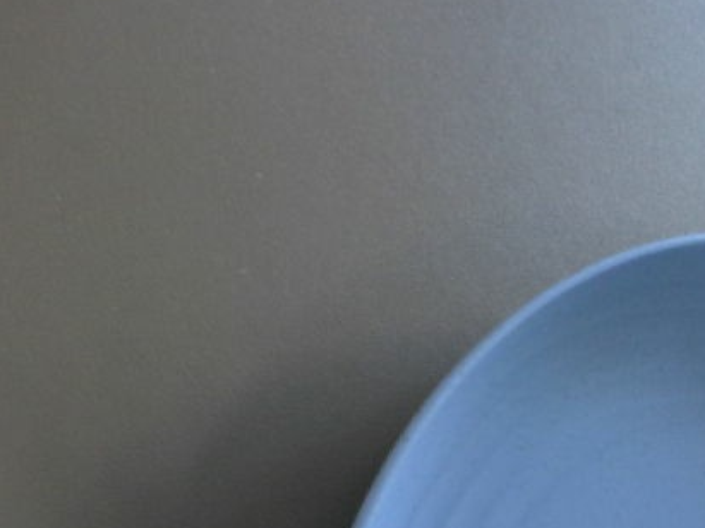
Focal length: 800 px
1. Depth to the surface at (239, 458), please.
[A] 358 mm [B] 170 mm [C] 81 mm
[B]
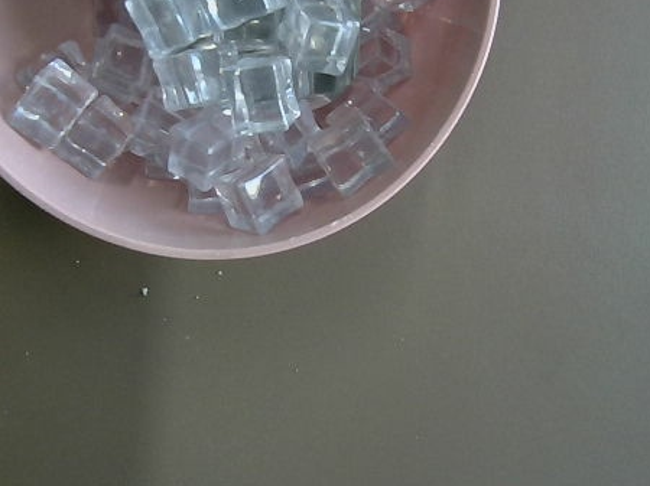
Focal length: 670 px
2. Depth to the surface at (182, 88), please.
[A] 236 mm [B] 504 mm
[A]
